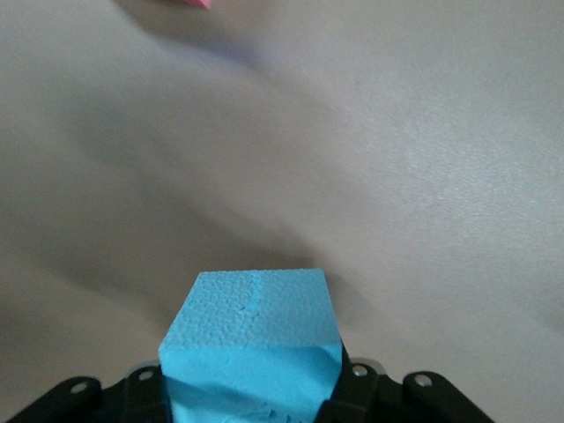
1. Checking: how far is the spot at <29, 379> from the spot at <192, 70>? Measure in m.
approx. 0.203 metres
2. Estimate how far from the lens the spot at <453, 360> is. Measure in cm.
approx. 18.0 centimetres
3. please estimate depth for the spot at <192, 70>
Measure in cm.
approx. 15.3 centimetres
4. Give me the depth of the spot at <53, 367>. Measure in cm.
approx. 19.8 centimetres
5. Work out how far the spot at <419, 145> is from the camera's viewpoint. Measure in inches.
approx. 6.1 inches
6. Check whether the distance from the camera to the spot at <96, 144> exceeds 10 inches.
no
